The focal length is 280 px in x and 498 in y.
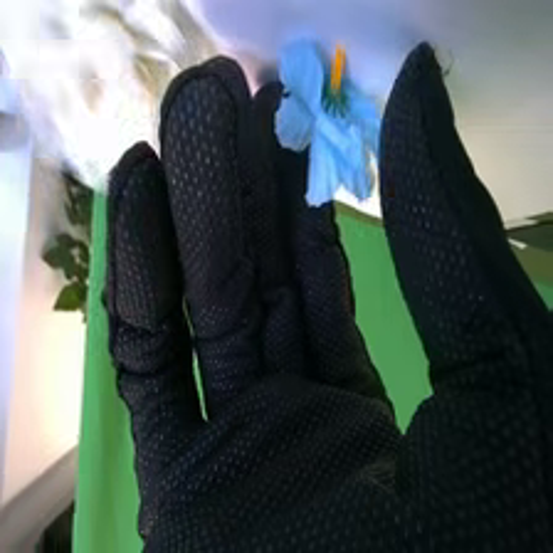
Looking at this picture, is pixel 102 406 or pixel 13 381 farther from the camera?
pixel 13 381

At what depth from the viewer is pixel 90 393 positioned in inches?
28.55

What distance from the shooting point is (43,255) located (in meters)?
2.095

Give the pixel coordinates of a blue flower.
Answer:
[332,161]

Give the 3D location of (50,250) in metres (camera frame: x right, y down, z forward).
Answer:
(-1.759, -0.103, 2.126)

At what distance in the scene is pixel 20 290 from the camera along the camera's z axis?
1.984 meters

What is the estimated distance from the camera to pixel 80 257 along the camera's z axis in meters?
2.301

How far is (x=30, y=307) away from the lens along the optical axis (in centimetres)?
207.4

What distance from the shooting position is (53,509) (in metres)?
2.552

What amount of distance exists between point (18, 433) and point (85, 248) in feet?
3.034

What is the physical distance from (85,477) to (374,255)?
0.815m

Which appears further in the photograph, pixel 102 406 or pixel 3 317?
pixel 3 317

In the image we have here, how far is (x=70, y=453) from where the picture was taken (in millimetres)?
2679

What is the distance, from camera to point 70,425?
262.1 cm

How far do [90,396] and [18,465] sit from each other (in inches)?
88.36

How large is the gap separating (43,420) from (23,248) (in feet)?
2.940

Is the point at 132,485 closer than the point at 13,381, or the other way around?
the point at 132,485

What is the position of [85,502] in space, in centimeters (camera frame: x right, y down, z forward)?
(-51.8, 34.2, 73.7)
